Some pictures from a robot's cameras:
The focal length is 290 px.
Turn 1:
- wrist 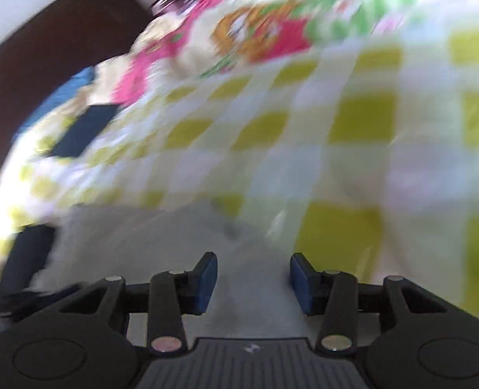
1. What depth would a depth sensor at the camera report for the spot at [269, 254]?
Depth: 6.9 inches.
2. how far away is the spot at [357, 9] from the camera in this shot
13.2 inches or so.
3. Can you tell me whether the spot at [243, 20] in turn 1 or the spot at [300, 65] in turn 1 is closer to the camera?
That would be the spot at [300, 65] in turn 1.
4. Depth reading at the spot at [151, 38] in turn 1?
About 42.0 inches from the camera.
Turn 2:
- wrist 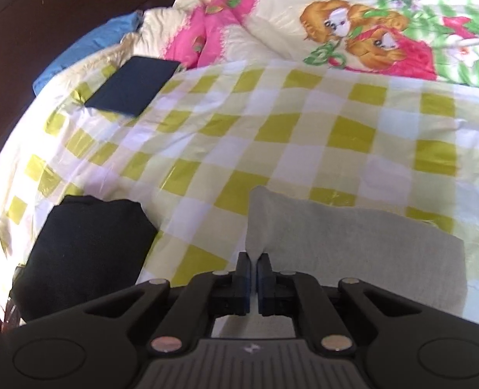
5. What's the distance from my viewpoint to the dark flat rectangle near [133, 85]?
I'd say 25.4 inches.
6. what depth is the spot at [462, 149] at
Roughly 10.8 inches from the viewpoint.
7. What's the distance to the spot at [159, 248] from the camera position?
Maybe 14.3 inches.
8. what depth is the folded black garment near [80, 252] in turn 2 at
The folded black garment near [80, 252] in turn 2 sits about 14.0 inches away.
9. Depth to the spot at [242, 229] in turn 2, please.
Looks like 13.0 inches.
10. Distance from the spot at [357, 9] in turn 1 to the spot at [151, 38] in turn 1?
It comes to 39.3 inches.
